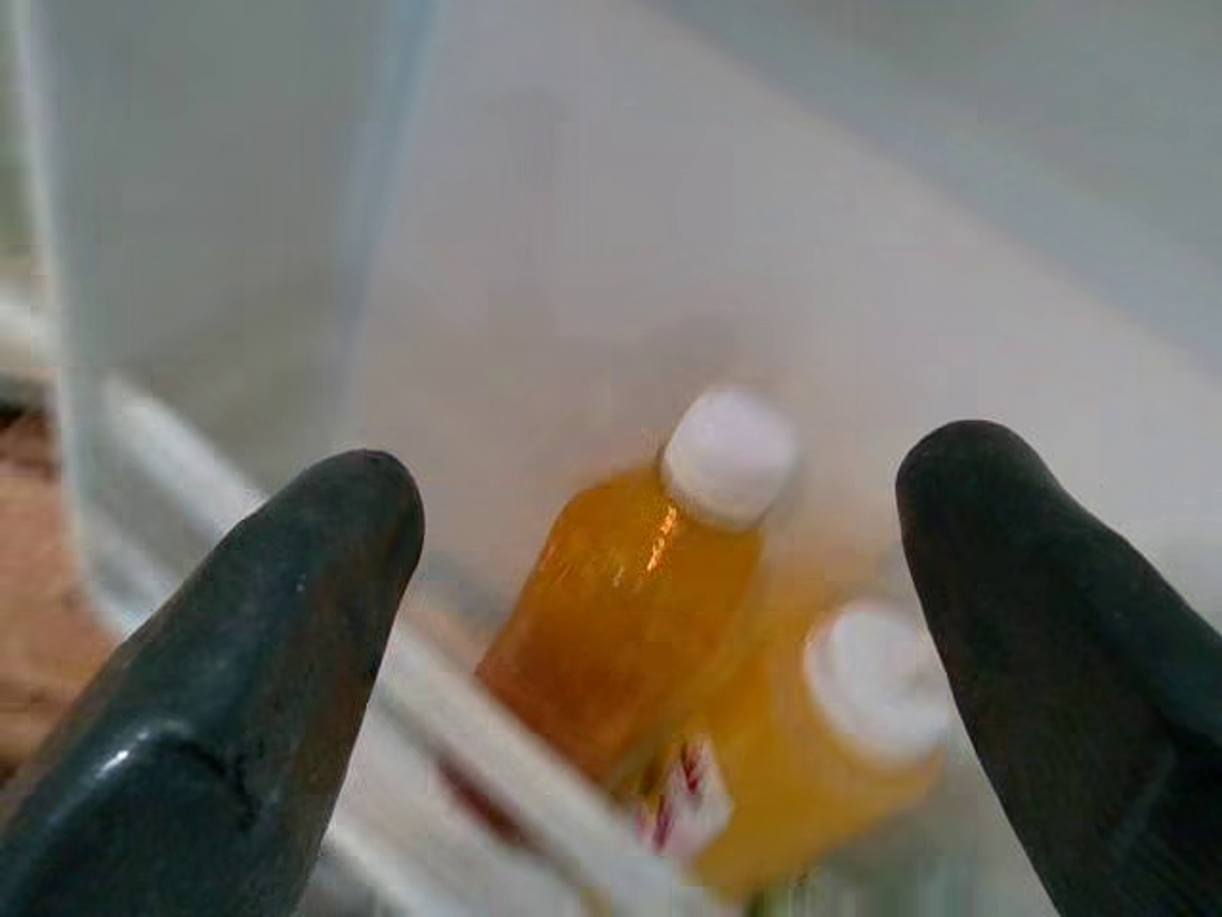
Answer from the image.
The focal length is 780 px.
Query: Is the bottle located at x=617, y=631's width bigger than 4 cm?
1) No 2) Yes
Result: 2
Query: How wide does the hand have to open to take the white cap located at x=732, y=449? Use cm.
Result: 2.7 cm.
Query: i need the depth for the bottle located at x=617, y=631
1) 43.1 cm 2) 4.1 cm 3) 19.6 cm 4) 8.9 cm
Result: 3
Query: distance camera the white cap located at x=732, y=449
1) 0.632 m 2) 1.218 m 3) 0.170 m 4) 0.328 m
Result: 3
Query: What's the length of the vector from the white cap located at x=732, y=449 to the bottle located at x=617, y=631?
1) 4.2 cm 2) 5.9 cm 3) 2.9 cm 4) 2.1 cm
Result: 2
